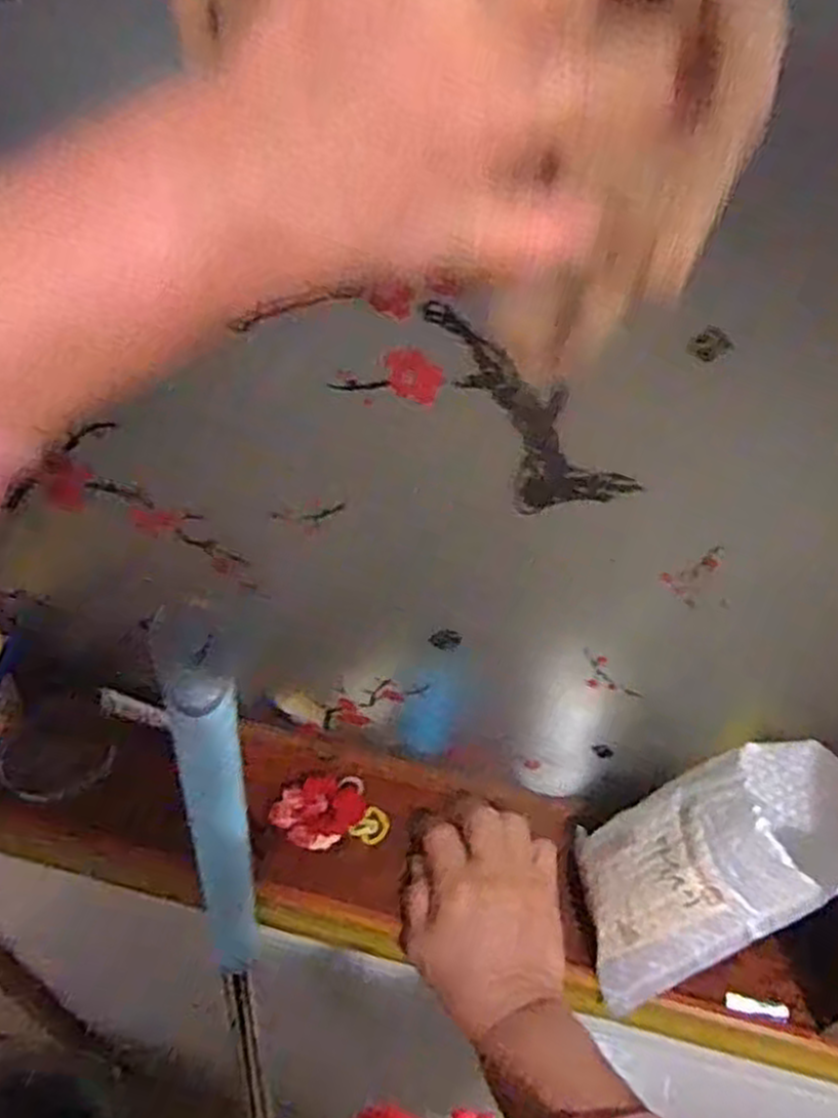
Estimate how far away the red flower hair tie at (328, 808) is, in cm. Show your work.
Edge pixels: (269, 824), (383, 811)
True size ≈ 8.5 cm
Size in the image = sqrt((383 - 269)^2 + (824 - 811)^2) = 115 px
Focal length ≈ 820 px
Distance = focal length * true size / size in the image = 820 * 8.5 / 115 = 60.6 cm
